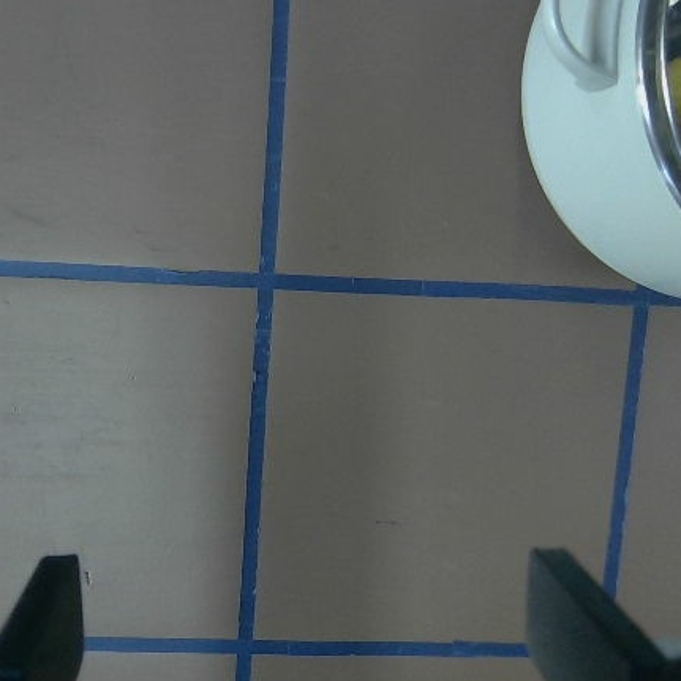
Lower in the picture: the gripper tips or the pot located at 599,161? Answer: the gripper tips
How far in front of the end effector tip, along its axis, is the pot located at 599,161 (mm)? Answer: about 207 millimetres
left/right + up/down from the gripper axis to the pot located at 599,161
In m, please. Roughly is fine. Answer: 0.16 metres to the right, 0.11 metres up
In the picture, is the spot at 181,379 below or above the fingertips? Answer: above
